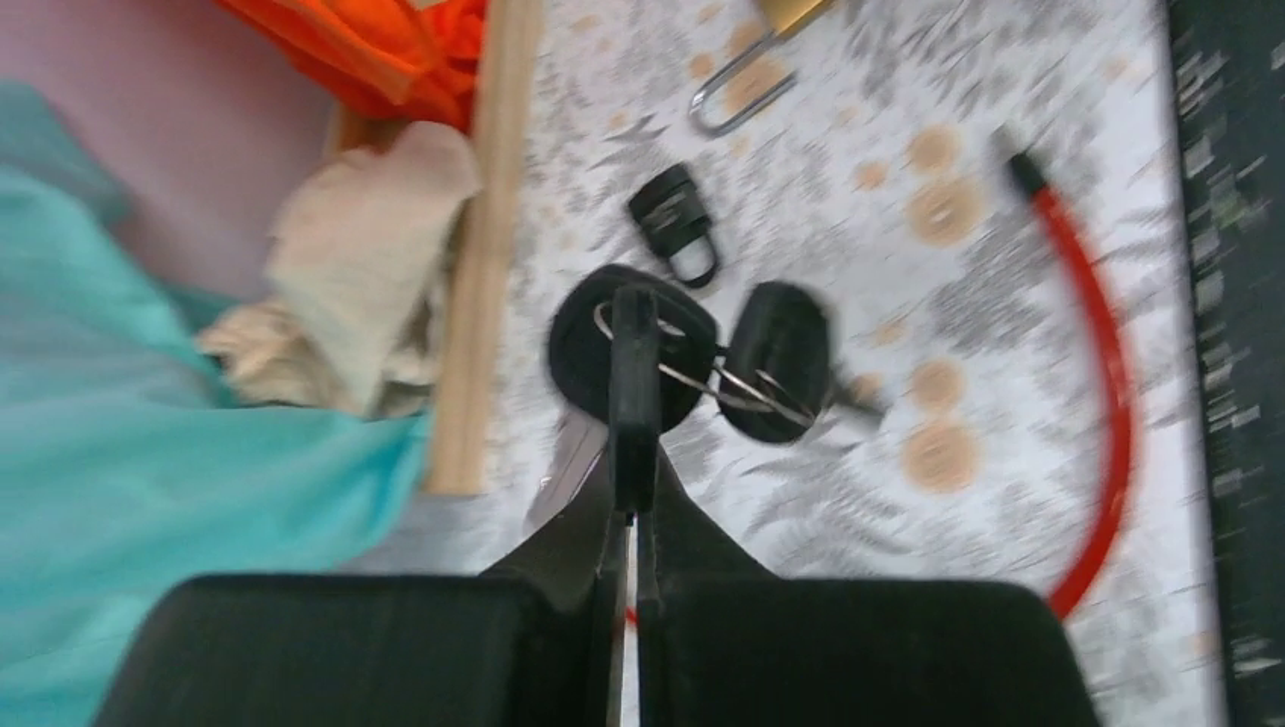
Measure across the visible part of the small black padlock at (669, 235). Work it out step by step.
Actual size ≈ 4.8 cm
Edge pixels: (648, 247), (708, 215)
Size in the image = √((708 − 648)² + (247 − 215)²) = 68 px
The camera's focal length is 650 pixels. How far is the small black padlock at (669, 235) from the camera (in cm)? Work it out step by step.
Distance from the camera = focal length × actual size ÷ size in the image = 650 × 4.8 ÷ 68 = 45.9 cm
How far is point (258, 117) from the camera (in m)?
0.648
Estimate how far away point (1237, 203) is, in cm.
31.6
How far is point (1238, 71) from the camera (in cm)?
32.4
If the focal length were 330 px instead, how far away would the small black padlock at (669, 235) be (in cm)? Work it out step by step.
Distance from the camera = focal length × actual size ÷ size in the image = 330 × 4.8 ÷ 68 = 23.3 cm
